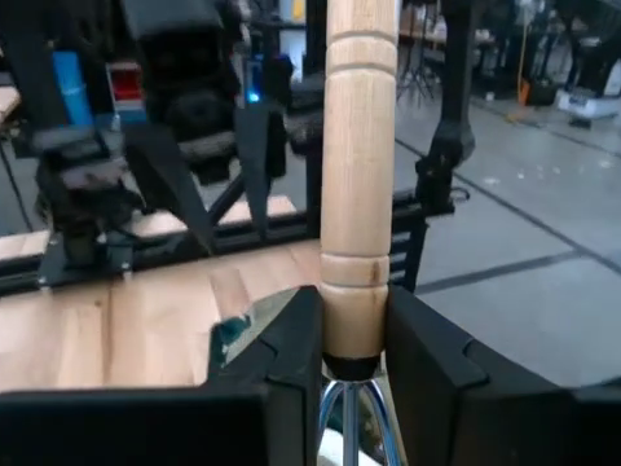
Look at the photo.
Ranking point (38, 359) and point (439, 308) by depth, the farther comes out as point (439, 308).
As far as I can tell, point (48, 139) is 492 mm from the camera.
The z-distance from the camera to point (362, 115) is 96 mm.
The camera depth at point (133, 360) is 484 mm.
